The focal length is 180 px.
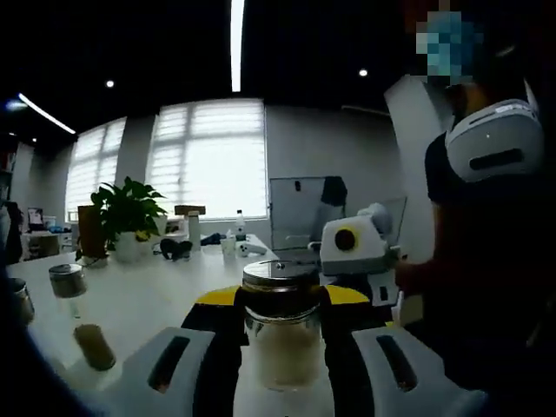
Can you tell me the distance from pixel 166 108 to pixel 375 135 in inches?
133.19

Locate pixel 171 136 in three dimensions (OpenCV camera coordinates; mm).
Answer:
(-1600, -991, 2108)

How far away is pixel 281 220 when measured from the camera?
204.6cm

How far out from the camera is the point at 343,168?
2421 millimetres

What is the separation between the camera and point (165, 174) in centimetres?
207.0

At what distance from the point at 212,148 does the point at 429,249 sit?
2.887 metres

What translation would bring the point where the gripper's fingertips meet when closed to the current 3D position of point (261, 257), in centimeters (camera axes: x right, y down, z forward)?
(-9.4, 16.7, 62.6)

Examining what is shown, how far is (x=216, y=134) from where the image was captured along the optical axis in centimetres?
224.1

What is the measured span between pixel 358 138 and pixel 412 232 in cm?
158.3

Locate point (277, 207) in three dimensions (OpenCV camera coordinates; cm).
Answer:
(-7.1, 0.9, 204.6)

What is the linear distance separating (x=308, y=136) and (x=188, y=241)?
2.180 meters

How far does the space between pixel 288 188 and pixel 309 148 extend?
70.6 centimetres

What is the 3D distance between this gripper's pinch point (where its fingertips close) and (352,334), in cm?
7.8

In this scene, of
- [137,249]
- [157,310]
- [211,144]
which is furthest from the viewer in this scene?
[211,144]

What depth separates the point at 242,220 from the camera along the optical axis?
1.063 m

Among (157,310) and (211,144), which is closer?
(157,310)

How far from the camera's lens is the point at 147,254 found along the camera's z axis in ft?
1.960

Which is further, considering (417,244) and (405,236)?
(405,236)

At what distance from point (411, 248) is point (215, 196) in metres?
2.513

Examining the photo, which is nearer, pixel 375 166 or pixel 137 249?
pixel 137 249

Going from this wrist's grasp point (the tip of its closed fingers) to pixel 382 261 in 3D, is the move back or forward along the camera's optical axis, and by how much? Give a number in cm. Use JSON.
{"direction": "forward", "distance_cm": 3.7}

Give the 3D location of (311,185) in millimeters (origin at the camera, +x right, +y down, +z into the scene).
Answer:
(325, -247, 2132)

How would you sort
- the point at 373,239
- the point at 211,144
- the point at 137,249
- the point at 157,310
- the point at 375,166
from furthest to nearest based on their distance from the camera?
the point at 375,166, the point at 211,144, the point at 137,249, the point at 157,310, the point at 373,239

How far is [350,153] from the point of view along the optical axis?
2.455 m

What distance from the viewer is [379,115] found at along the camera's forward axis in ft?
8.559

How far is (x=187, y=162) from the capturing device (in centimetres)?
214.3

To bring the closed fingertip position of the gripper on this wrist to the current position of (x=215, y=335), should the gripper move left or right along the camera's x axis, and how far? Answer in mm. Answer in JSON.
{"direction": "left", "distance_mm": 24}
